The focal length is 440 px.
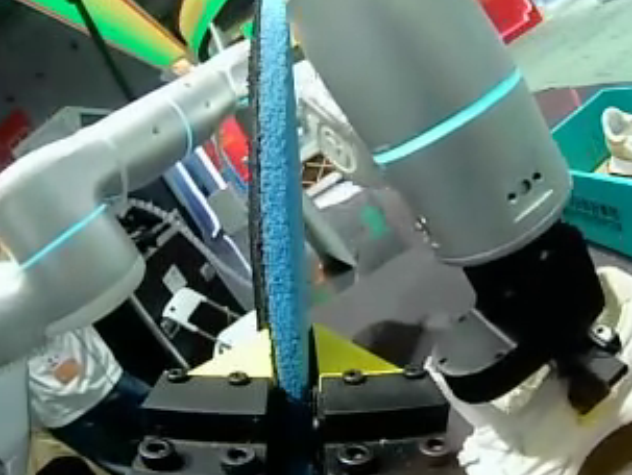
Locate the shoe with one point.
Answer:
(564, 413)

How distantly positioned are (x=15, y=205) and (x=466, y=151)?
1.350 ft

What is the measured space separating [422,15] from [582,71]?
4433 mm

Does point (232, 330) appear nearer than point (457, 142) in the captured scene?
No

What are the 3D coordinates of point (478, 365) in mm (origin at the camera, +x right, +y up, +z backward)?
(95, -78, -242)

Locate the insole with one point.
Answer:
[280, 171]

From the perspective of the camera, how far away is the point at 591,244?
2.108 ft

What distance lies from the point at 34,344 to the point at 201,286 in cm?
229.6

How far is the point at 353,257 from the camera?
11.817 feet

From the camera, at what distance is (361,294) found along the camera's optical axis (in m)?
1.052

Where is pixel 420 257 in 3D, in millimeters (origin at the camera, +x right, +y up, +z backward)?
(246, -50, -1030)

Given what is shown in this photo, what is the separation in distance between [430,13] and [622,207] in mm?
497

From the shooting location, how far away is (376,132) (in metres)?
0.219

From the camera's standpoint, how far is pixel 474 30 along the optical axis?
18.8 centimetres

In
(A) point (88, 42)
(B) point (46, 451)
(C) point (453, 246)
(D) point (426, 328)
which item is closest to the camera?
(C) point (453, 246)

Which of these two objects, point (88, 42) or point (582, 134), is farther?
point (88, 42)

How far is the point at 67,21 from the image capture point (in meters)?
5.991

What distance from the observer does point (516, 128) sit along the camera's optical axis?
0.197 m

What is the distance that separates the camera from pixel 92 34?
6.267 m
